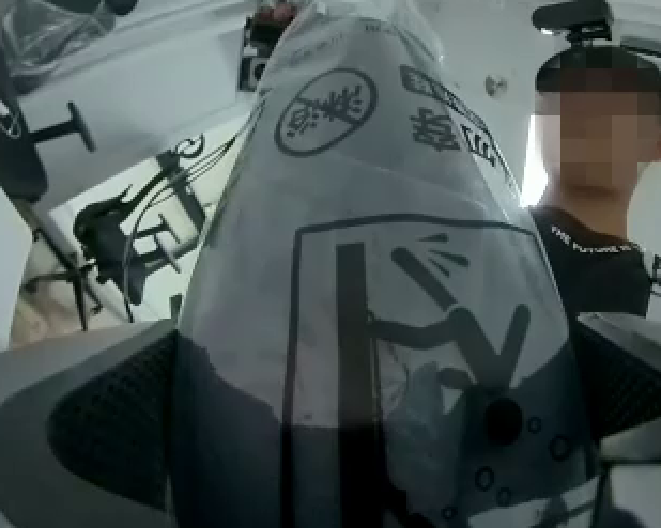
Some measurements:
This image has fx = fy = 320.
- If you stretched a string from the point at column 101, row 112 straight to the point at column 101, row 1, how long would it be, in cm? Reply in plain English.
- A string stretched from the point at column 101, row 112 to the point at column 101, row 1 would measure 81.0 centimetres.
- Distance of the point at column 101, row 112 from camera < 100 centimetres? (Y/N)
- N
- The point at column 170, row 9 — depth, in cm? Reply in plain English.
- In camera coordinates, the point at column 170, row 9 has a depth of 131.3 centimetres.
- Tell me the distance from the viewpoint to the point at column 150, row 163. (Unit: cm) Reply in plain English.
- The camera is separated from the point at column 150, row 163 by 217.6 centimetres.
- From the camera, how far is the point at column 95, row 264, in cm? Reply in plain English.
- The camera is separated from the point at column 95, row 264 by 165.6 centimetres.
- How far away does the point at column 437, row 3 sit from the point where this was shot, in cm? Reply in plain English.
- The range from the camera to the point at column 437, row 3 is 200.2 centimetres.
